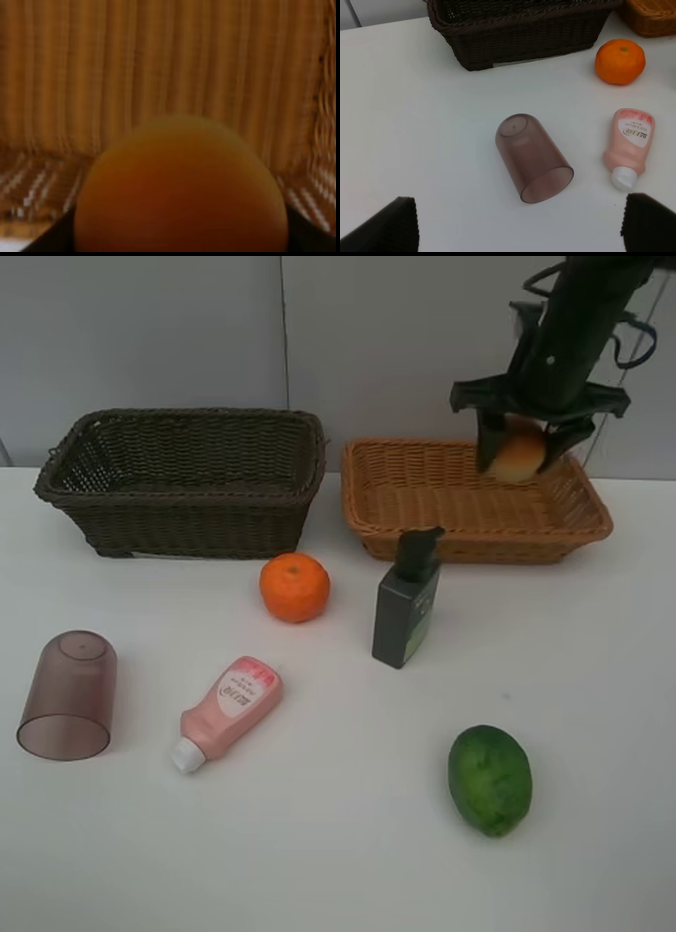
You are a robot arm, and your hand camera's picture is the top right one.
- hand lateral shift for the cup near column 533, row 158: 21 mm right
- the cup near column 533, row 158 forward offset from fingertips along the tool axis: 190 mm
